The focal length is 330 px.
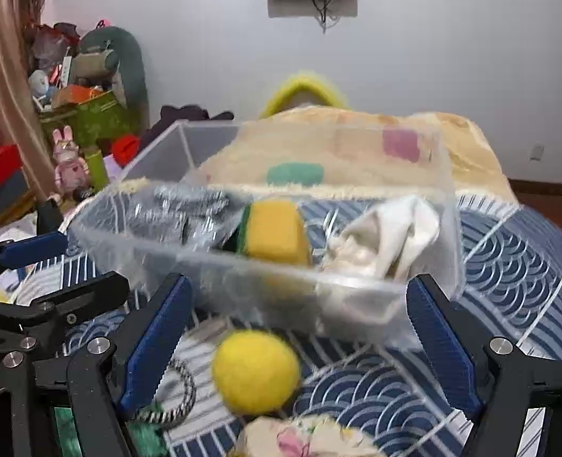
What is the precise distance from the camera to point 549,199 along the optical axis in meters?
1.432

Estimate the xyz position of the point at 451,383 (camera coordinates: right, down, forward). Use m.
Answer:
(0.046, 0.044, 0.075)

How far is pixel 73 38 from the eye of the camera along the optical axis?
1.410 meters

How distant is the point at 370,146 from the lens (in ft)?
0.874

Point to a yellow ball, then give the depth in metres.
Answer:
[256, 369], 0.159 metres

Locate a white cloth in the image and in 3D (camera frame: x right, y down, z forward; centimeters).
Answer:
(391, 236), at (6.2, 0.5, 17.9)

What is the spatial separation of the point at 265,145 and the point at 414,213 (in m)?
0.162

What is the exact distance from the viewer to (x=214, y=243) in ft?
0.680

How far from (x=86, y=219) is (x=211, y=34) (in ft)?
5.053

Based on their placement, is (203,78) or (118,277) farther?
(203,78)

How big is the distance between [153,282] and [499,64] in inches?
65.75

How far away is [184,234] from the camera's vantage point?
214mm

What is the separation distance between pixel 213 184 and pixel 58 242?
18.6cm

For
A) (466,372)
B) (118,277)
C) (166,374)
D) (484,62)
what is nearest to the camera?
(466,372)

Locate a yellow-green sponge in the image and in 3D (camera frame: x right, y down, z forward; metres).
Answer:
[277, 234], at (-0.002, 0.003, 0.166)

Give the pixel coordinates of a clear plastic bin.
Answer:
(253, 278)

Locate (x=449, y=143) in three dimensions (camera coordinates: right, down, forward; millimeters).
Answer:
(401, -197, 692)

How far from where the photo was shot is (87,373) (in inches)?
2.60

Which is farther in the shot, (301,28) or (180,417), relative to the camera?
(301,28)

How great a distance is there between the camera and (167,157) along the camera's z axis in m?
0.305

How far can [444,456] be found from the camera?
134mm
